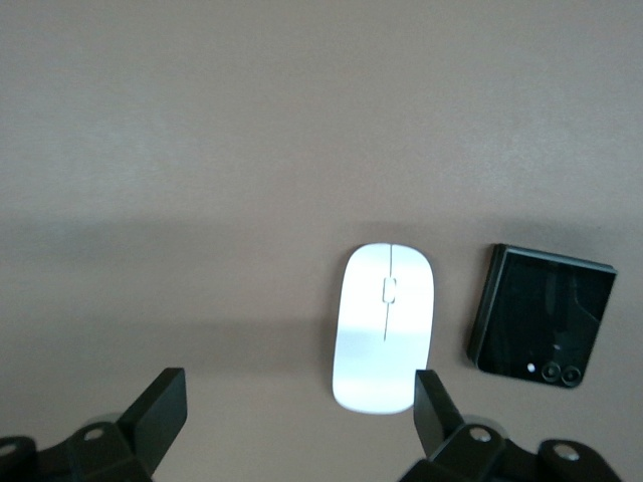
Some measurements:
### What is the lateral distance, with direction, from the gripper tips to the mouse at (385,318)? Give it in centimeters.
right by 4.6 cm

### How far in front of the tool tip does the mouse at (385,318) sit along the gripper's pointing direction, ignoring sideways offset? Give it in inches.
2.7 in

